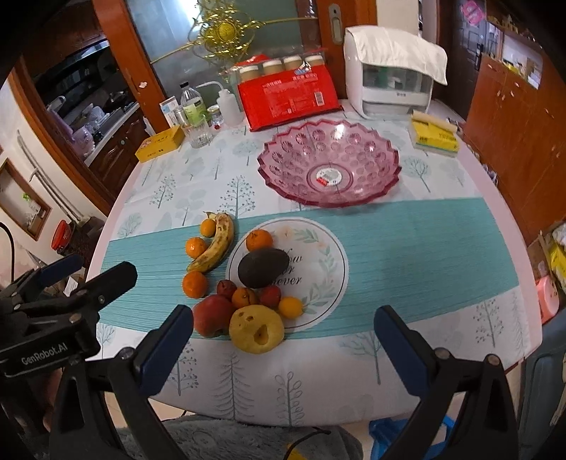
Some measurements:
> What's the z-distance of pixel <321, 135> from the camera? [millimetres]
460 mm
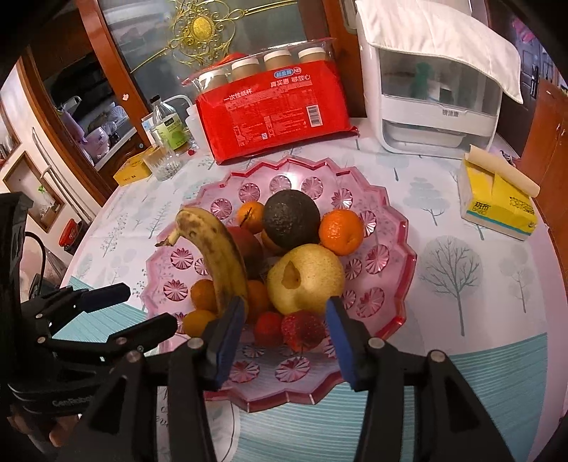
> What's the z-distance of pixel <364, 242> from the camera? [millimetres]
210 mm
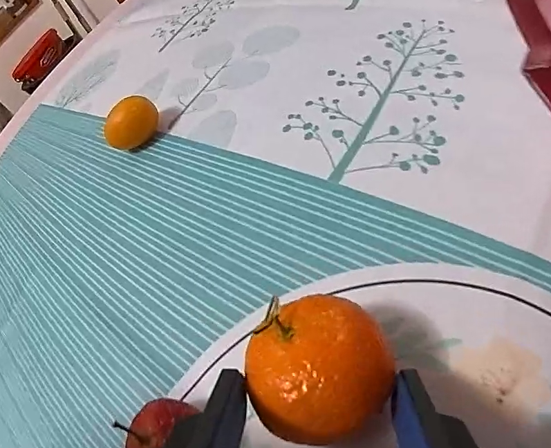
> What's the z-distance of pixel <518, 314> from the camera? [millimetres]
120 mm
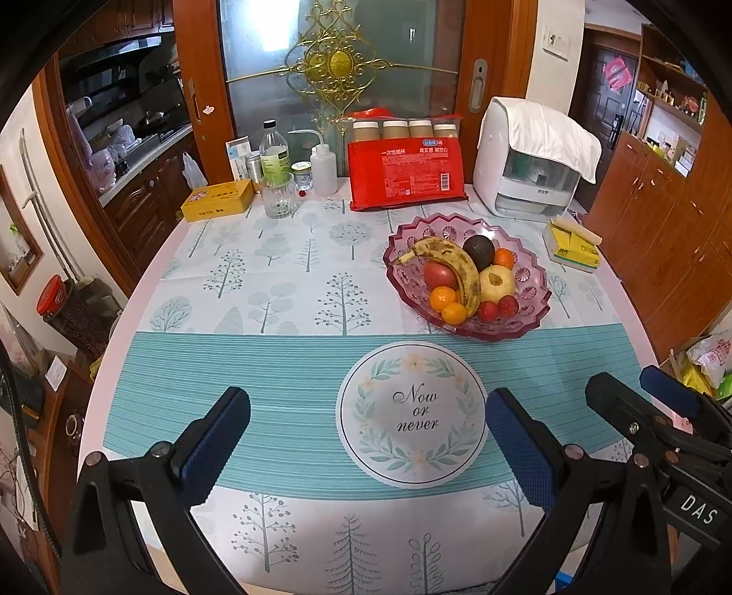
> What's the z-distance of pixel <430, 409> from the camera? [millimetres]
344 mm
